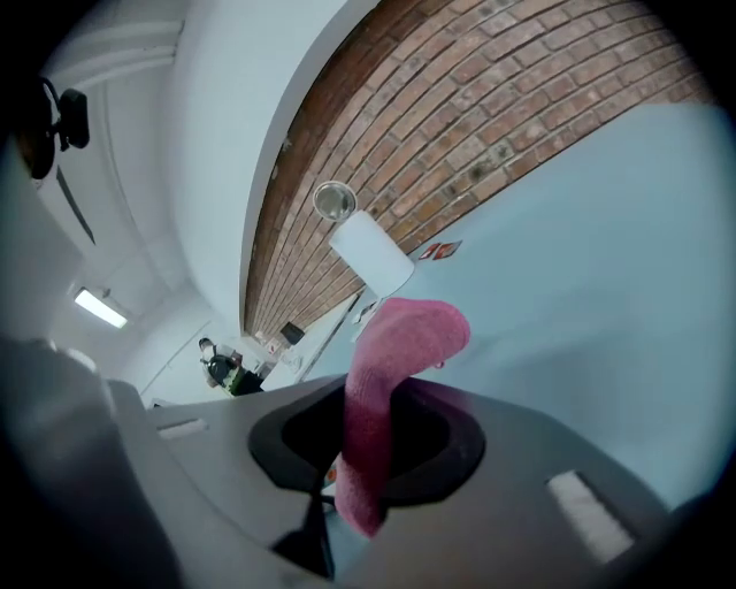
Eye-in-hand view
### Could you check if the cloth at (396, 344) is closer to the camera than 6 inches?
yes

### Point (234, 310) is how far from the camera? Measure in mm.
Approximately 1860 millimeters.

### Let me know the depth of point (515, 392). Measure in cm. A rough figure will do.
Roughly 9 centimeters from the viewpoint.

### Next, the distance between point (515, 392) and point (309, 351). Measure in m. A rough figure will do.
About 0.74 meters.

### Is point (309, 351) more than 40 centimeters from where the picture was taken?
yes

